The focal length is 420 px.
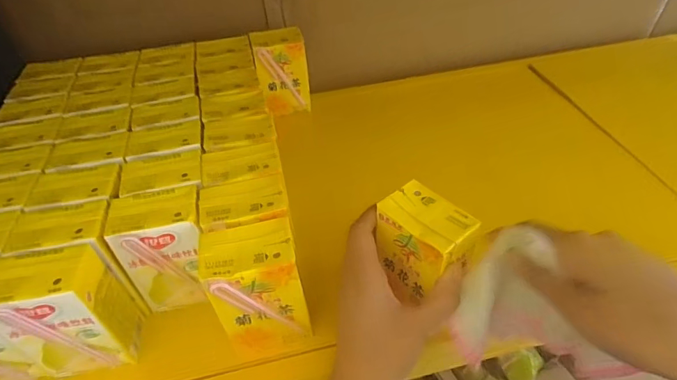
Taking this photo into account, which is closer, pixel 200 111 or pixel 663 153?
pixel 200 111

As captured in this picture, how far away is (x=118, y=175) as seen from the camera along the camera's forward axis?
34.8 cm

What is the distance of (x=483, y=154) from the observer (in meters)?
0.587

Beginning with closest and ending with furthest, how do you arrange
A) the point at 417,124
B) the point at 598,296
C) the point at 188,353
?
the point at 598,296
the point at 188,353
the point at 417,124

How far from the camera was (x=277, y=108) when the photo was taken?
56.1 centimetres

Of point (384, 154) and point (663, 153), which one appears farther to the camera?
point (663, 153)

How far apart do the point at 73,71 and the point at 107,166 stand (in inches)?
7.89

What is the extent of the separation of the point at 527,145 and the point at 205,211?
1.400 feet

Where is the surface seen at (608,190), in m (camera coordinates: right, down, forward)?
(0.304, 0.000, 0.476)

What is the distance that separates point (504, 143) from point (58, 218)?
20.13 inches

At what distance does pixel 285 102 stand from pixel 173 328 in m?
0.315

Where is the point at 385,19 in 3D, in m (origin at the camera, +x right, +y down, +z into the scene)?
(0.145, -0.529, 1.306)

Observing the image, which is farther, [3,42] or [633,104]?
[633,104]

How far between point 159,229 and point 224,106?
15.5 cm

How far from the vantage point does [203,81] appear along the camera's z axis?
1.485 ft

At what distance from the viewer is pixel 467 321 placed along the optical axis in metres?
0.287

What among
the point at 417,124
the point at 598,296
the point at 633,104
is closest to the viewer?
the point at 598,296

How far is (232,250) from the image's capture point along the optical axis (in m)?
0.289

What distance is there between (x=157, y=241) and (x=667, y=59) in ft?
4.303

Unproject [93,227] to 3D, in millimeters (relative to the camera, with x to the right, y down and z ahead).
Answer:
(-177, 27, 306)

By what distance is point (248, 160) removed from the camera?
1.158 ft

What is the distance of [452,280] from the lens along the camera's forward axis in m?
0.286

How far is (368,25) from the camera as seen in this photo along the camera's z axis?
133.2cm
